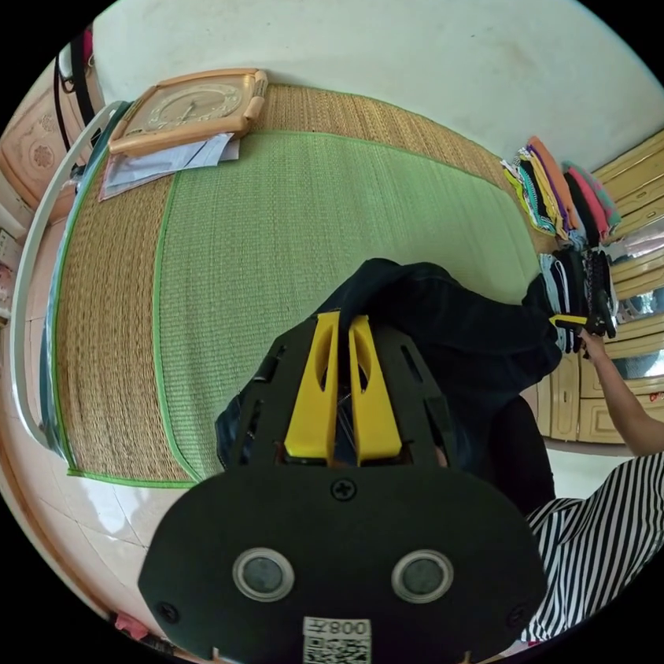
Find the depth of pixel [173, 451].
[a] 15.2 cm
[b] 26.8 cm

[b] 26.8 cm

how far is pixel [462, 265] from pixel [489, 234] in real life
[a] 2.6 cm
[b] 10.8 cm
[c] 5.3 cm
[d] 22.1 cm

[d] 22.1 cm

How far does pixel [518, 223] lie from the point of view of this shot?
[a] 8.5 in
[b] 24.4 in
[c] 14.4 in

[b] 24.4 in

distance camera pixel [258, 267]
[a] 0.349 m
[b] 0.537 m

[a] 0.349 m

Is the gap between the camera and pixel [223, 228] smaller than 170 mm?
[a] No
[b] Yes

[a] No

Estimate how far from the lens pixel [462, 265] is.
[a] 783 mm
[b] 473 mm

[b] 473 mm

